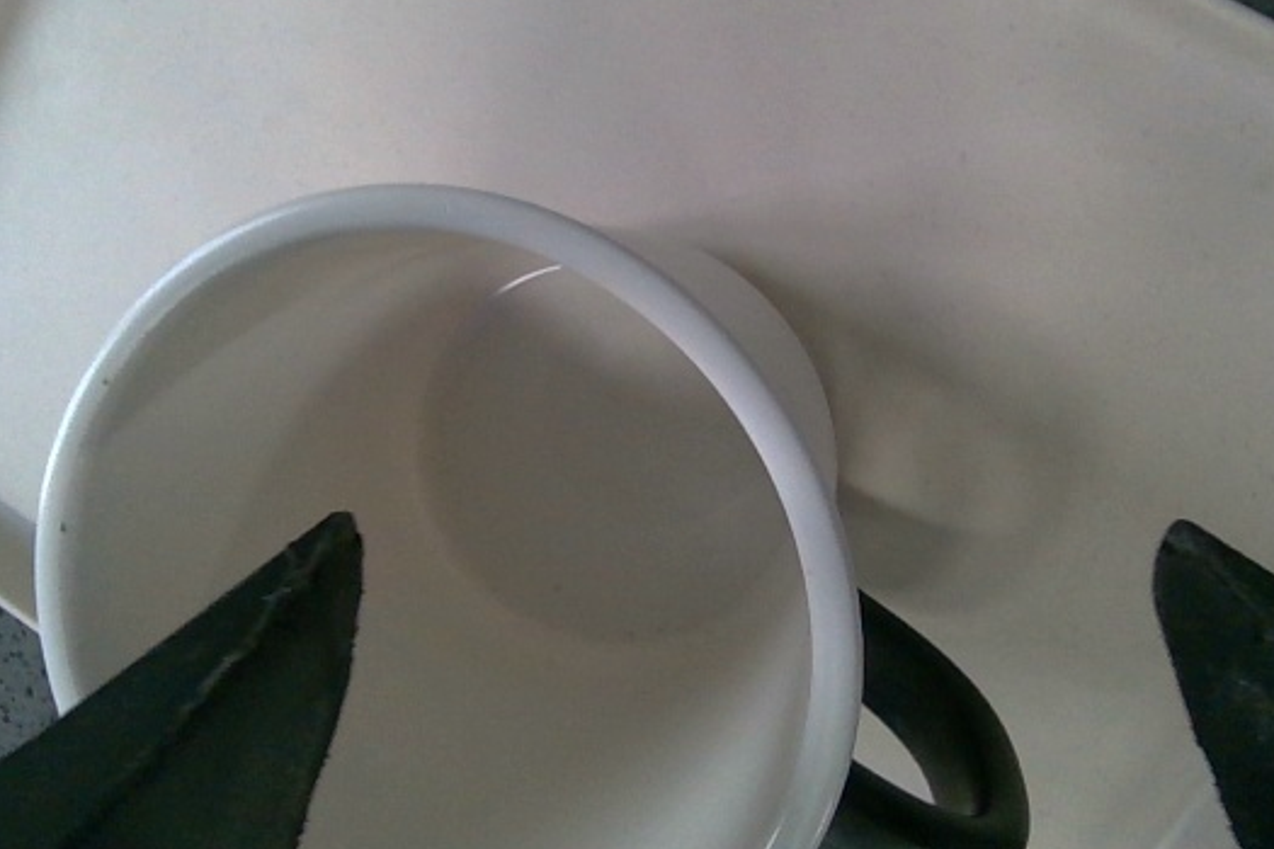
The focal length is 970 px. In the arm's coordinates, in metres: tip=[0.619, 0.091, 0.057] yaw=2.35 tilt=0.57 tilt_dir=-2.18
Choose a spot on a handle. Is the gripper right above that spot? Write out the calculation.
Handle: pixel (891, 845)
Spot straight below the gripper: (756, 545)
Error right in the image ≈ 0.015 m
Error up in the image ≈ -0.035 m
Image right, in the arm's axes = (cos(yaw), sin(yaw)) = (cos(2.35), sin(2.35)) = (-0.703, 0.711)
Image up, in the arm's axes = (-sin(yaw), cos(yaw)) = (-0.711, -0.703)
Move = error right · image right + error up · image up = 0.015 · (-0.703, 0.711) + (-0.035) · (-0.711, -0.703) = (0.014, 0.035) m
Goal = tip + move = (0.619, 0.091) + (0.014, 0.035) = (0.633, 0.126) m
Length of the move = √(0.014² + 0.035²) = 0.038 m
Lined up (within 0.02 m)? 0.038 ≥ 0.02, so no
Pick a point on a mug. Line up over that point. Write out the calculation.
Mug: pixel (622, 656)
Spot straight below the gripper: (756, 545)
Error right in the image ≈ -0.029 m
Error up in the image ≈ -0.038 m
Image right, in the arm's axes = (cos(yaw), sin(yaw)) = (cos(2.35), sin(2.35)) = (-0.703, 0.711)
Image up, in the arm's axes = (-sin(yaw), cos(yaw)) = (-0.711, -0.703)
Move = error right · image right + error up · image up = -0.029 · (-0.703, 0.711) + (-0.038) · (-0.711, -0.703) = (0.047, 0.006) m
Goal = tip + move = (0.619, 0.091) + (0.047, 0.006) = (0.666, 0.097) m
Length of the move = √(0.047² + 0.006²) = 0.047 m
Lined up before the move (within 0.02 m)? 0.047 ≥ 0.02, so no
